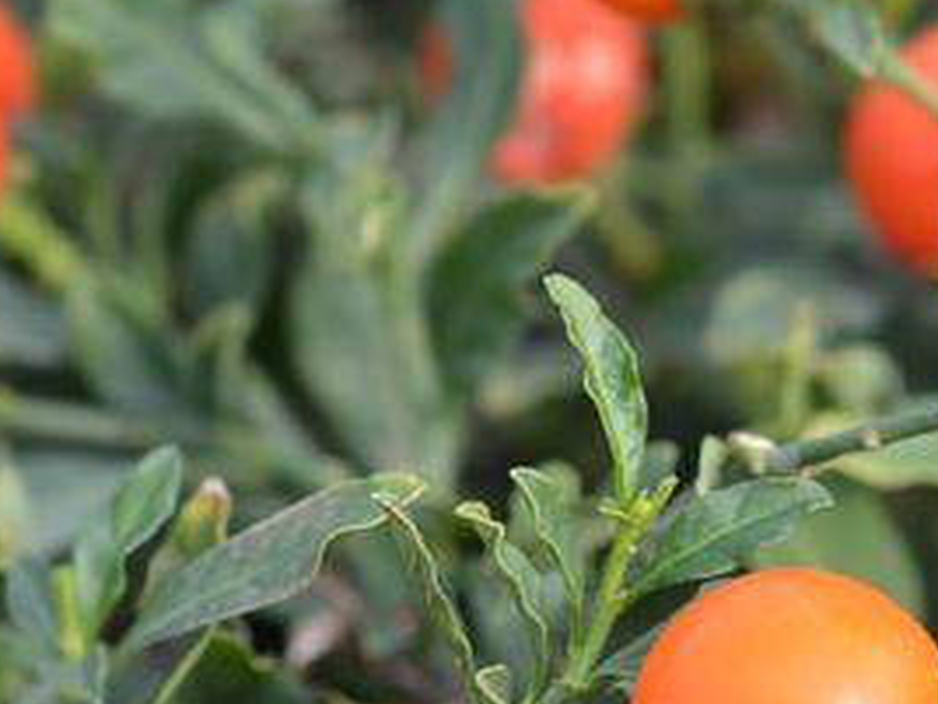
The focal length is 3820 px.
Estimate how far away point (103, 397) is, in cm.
26.5
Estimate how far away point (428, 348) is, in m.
0.256
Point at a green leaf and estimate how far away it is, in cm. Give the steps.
Pixel: (369, 330)
Edges: (330, 166), (400, 467)
Size in the image = sqrt((400 - 330)**2 + (467 - 166)**2) = 309 px
True size ~ 2.1 cm
Depth = focal length * true size / size in the image = 3820 * 2.1 / 309 = 26.0 cm
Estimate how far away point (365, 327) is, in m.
0.258
